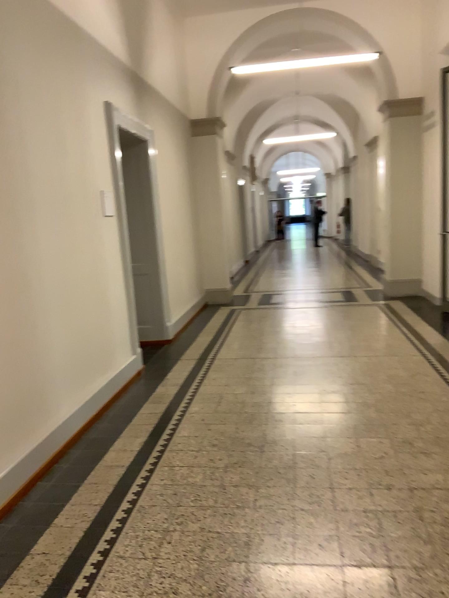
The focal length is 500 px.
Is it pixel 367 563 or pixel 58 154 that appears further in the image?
pixel 58 154

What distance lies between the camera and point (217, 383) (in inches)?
173

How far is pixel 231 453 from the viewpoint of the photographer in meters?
3.11

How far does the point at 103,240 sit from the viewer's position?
422 centimetres

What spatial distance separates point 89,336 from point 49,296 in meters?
0.67

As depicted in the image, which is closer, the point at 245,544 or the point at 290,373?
the point at 245,544

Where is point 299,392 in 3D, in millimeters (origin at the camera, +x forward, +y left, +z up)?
(4062, -599, -772)

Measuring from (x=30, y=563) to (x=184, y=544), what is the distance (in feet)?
2.23

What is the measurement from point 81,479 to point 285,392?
1785mm

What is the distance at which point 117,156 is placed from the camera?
15.2ft

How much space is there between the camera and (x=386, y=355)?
4.91 meters

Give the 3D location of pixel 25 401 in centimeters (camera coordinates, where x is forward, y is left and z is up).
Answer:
(292, 116, -61)

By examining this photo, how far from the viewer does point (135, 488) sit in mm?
2775

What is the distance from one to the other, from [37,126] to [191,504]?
2.46 meters

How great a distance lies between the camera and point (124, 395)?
4309 mm

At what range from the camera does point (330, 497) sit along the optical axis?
8.43 ft

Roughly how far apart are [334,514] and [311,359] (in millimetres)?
2524

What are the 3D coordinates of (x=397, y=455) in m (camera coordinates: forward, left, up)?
(2.96, -1.02, -0.94)

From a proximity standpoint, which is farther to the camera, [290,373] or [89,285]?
[290,373]

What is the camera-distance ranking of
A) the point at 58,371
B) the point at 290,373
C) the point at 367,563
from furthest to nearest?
the point at 290,373
the point at 58,371
the point at 367,563

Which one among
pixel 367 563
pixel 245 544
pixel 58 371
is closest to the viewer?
pixel 367 563

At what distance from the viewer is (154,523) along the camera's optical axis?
2438mm

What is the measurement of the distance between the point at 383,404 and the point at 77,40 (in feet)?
11.9
